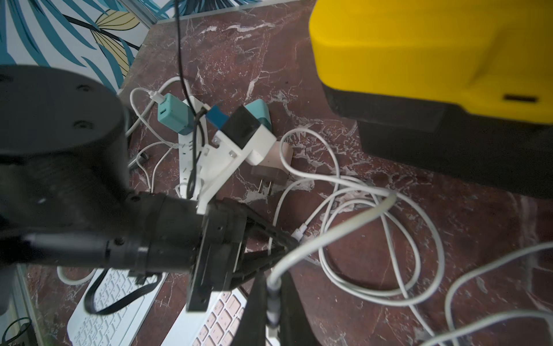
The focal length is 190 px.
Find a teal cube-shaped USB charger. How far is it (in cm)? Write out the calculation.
Location: (175, 116)
Opposite edges: (169, 127), (183, 103)
Apparent span = sqrt((183 - 169)**2 + (127 - 103)**2) = 28 px
Physical span ~ 4.2 cm
Depth = focal length * physical span / apparent span = 190 * 4.2 / 28 = 28.5 cm
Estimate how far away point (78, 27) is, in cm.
50.1
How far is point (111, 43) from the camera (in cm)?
56.1
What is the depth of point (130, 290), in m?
0.300
